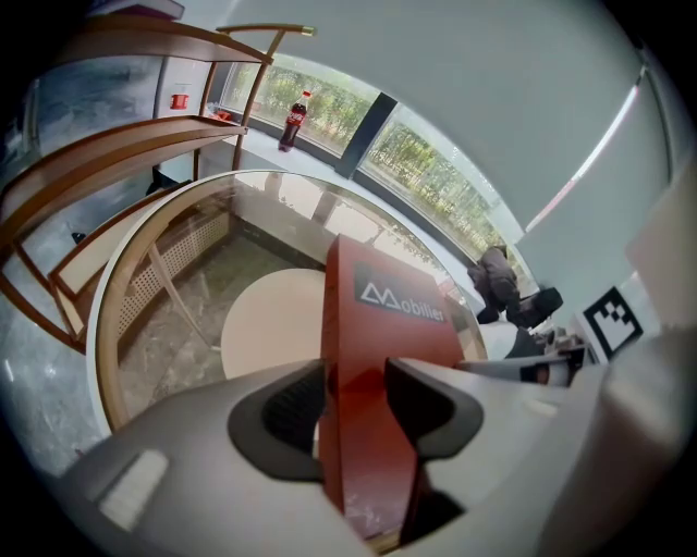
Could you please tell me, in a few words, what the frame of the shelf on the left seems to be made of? Brown wood
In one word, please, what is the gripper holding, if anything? Box
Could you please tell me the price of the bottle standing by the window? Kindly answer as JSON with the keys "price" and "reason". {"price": null, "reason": "The photo does not show what the bottle costs."}
Can you estimate how far the spot located at column 382, row 348 is from the spot at column 430, row 225? (in mm) A rough figure will do. 811 millimeters
